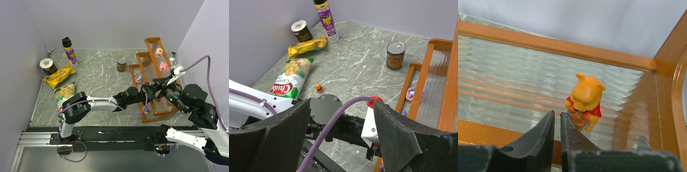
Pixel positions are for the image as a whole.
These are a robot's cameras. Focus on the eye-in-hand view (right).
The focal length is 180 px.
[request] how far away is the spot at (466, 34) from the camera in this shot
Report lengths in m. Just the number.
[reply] 0.217
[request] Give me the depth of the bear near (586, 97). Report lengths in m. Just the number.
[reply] 0.131
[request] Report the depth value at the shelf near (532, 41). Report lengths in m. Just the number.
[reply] 0.217
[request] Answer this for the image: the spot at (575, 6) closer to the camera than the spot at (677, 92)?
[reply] no
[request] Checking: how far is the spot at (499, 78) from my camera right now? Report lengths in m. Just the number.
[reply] 0.373
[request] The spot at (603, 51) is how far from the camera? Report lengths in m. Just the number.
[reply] 0.221
